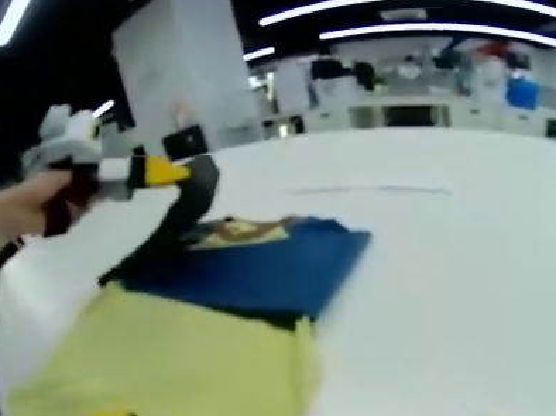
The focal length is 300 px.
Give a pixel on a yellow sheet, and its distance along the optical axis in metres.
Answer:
(186,412), 0.171 metres

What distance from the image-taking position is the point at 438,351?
171 mm

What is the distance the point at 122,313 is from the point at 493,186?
58.3 centimetres

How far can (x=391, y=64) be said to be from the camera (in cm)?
499.2

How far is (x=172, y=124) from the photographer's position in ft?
9.754

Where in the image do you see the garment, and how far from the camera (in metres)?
[257,264], 0.329 metres

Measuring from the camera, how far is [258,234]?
0.402 meters

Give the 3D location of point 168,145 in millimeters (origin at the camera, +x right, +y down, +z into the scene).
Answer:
(-1080, -663, 2799)

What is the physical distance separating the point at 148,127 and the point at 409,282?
3.382 m

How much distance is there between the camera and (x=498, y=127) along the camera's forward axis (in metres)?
1.747

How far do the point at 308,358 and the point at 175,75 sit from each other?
320.1cm

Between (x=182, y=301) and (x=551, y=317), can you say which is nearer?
(x=551, y=317)

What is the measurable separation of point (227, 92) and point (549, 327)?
3.447m

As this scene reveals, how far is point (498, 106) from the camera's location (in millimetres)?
1704

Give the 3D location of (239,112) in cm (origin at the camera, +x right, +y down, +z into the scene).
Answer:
(-39.8, -100.0, 292.7)

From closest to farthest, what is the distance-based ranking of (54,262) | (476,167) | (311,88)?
(476,167) < (54,262) < (311,88)

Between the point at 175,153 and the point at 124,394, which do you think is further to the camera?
the point at 175,153

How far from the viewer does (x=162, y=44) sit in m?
2.677

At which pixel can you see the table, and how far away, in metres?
(511, 271), 0.221 metres

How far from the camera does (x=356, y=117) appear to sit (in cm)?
250.2
